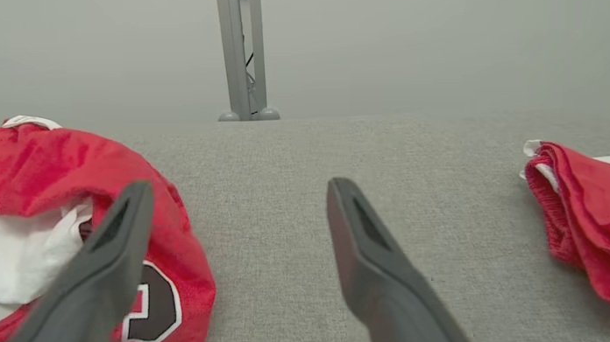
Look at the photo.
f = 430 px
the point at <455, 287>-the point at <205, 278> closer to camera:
point at <205, 278>
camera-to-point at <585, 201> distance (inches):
10.4
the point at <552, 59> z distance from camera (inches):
29.4
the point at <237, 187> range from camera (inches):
13.7
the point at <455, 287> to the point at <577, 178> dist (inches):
3.8
